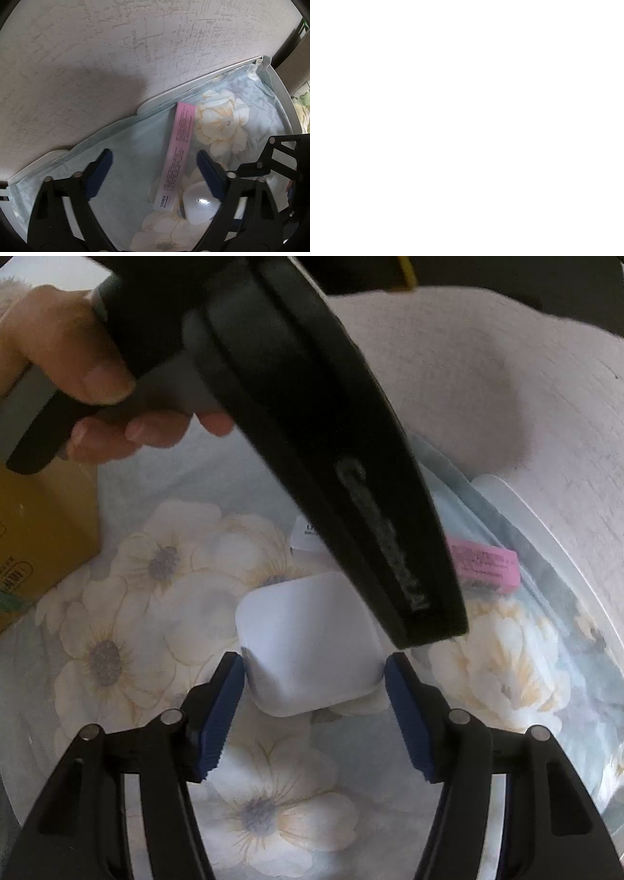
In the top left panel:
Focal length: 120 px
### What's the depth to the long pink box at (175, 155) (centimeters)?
13.4cm.

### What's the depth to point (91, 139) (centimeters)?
13.8cm.

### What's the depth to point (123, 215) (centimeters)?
11.6cm.

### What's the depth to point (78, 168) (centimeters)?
13.3cm.

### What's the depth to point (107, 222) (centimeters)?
11.2cm.

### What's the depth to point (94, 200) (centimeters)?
12.1cm.

